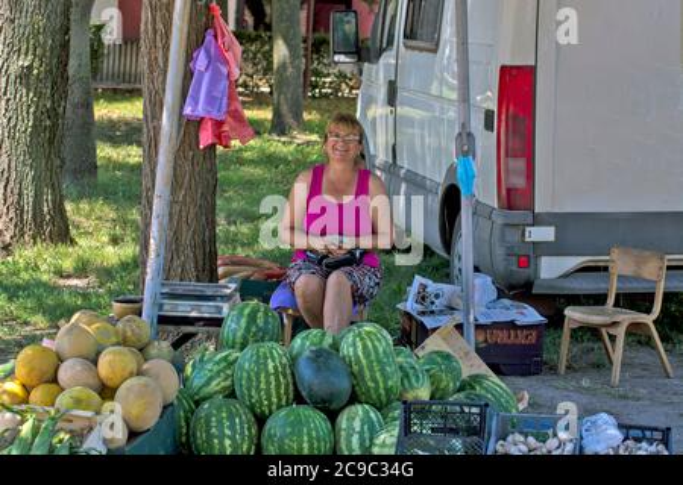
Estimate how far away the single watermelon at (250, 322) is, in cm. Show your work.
Opposite edges: (220, 330), (282, 330)
True size ~ 26.5 cm
Apparent size = 282 - 220 = 62 px
Focal length ~ 1370 px
Depth = focal length * true size / apparent size = 1370 * 26.5 / 62 = 585.6 cm
